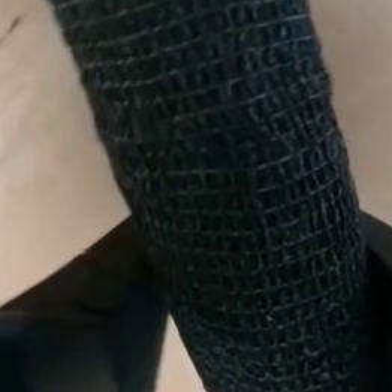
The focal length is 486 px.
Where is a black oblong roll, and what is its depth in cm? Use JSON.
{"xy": [195, 80], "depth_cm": 6.6}
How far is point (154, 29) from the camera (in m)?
0.07
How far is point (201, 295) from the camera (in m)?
0.07
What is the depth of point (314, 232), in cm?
7.0
